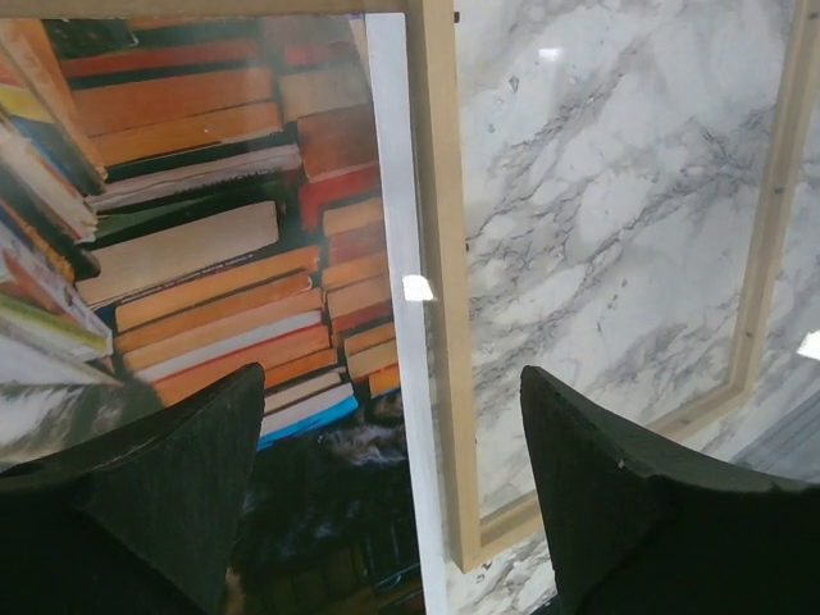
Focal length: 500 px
Query: In the left-right direction, how far is the pane at x=613, y=197 from the fingers? Use a full sentence.
Result: The off-center distance of the pane at x=613, y=197 from the gripper centerline is 13 cm right.
Query: What depth would a depth sensor at the camera report for the pane at x=613, y=197? Use a full sentence.
Result: Seen from the camera, the pane at x=613, y=197 lies at a depth of 32 cm.
